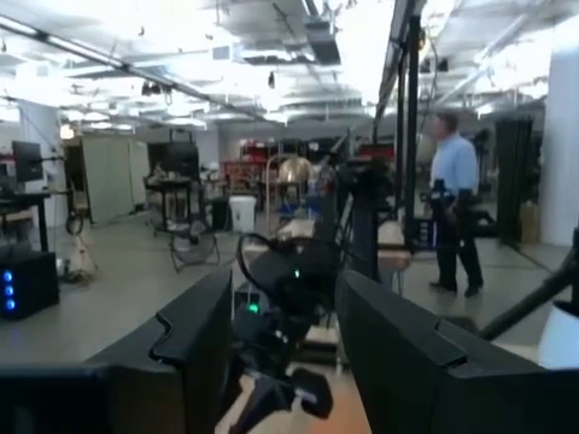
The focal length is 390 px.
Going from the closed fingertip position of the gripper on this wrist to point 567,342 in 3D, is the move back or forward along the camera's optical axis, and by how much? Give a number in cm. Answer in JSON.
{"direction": "forward", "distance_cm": 47.1}

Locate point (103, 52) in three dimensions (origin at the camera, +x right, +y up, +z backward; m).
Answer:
(-2.455, 2.172, -4.940)

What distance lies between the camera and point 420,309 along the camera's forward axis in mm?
83

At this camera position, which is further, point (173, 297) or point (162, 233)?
point (162, 233)

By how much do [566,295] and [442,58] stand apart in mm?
5215

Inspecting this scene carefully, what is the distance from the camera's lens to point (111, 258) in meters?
4.757

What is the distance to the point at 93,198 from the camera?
494.7cm

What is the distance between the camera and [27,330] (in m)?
2.792

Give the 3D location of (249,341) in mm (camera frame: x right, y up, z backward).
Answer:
(-49, -150, -465)

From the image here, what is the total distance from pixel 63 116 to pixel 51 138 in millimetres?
418

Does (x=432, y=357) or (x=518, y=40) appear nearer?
(x=432, y=357)

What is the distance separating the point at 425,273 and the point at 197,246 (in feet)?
9.234

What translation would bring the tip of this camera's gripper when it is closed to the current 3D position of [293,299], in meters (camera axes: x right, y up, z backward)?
(0.004, -0.085, -0.389)

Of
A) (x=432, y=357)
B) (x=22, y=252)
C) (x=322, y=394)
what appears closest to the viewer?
(x=432, y=357)

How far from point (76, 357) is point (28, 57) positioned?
4.384 meters

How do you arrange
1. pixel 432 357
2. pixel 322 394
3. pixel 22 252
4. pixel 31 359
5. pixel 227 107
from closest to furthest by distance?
pixel 432 357
pixel 322 394
pixel 31 359
pixel 22 252
pixel 227 107

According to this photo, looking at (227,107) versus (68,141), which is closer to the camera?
(68,141)

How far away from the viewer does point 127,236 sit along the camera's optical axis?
19.059ft

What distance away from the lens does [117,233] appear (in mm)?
5933

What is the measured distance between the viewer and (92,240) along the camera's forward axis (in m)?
5.467

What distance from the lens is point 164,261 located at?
4725 millimetres

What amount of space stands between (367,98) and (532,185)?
2351 mm

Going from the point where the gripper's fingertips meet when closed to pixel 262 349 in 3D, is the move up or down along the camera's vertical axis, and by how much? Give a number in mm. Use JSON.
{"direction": "down", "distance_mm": 137}

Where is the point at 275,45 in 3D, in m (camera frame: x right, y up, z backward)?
(-0.186, 2.202, -5.011)

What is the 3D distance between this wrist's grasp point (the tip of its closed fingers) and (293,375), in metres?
0.367

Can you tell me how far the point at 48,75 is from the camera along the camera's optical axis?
201.07 inches

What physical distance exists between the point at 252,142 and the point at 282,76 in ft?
3.312
